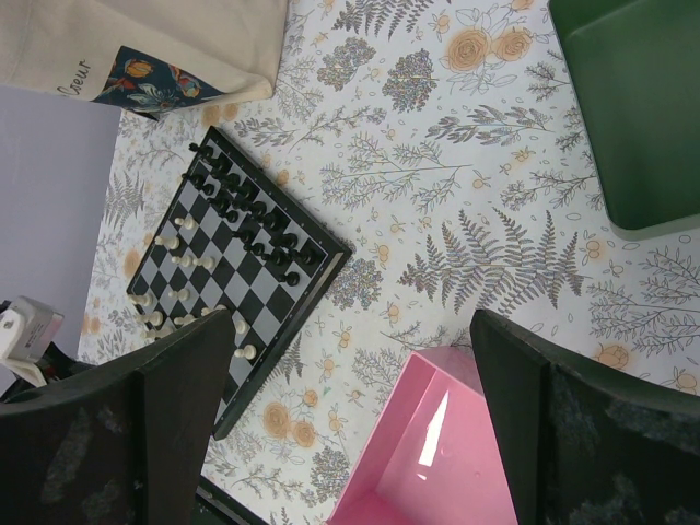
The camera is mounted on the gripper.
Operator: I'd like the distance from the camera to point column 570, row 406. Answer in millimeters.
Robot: 82 mm
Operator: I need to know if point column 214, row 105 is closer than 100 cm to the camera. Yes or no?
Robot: Yes
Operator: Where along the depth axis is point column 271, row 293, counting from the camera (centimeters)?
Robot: 47.4 cm
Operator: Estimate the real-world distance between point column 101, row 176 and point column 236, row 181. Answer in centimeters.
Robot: 39.5 cm
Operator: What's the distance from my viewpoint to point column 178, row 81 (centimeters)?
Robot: 49.8 cm
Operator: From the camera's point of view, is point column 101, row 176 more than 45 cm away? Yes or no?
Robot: Yes
